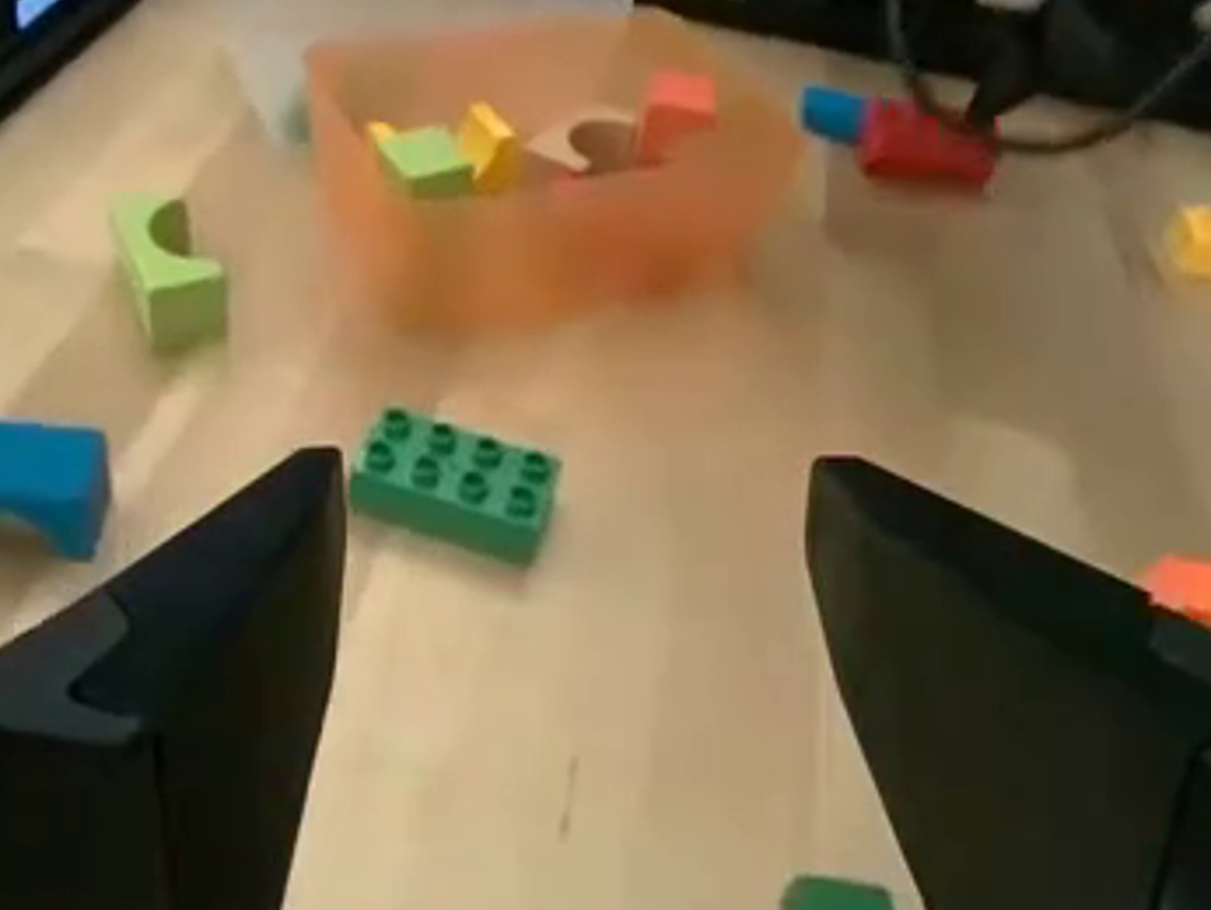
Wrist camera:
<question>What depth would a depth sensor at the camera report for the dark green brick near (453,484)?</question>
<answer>0.366 meters</answer>
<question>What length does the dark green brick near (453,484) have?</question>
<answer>0.063 meters</answer>
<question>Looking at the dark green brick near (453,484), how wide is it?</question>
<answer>0.037 meters</answer>
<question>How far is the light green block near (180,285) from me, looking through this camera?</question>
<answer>0.415 meters</answer>
